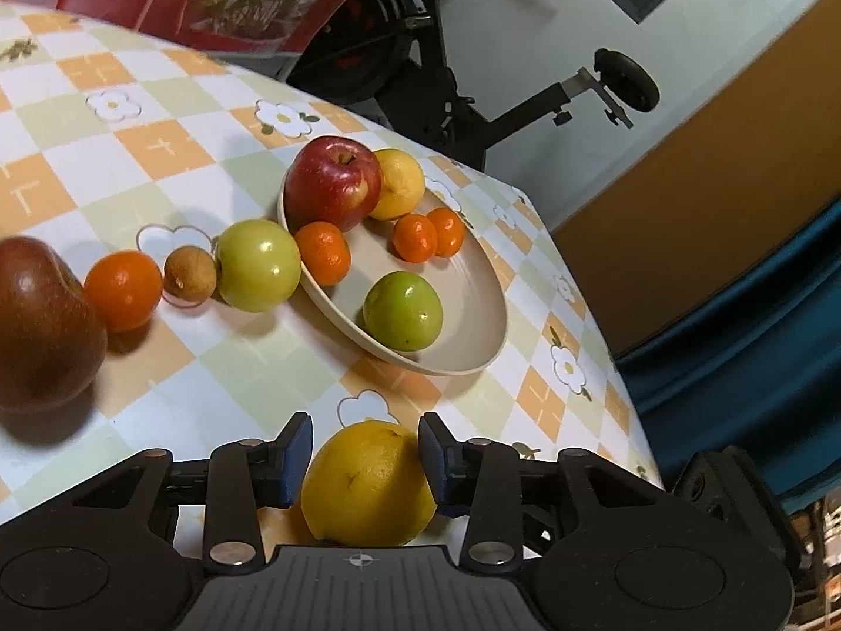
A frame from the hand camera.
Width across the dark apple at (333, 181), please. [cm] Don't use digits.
Six centimetres
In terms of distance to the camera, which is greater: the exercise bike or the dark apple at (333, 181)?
The exercise bike
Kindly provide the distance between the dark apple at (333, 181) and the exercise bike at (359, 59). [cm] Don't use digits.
One hundred sixteen centimetres
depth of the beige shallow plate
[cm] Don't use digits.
Thirty-six centimetres
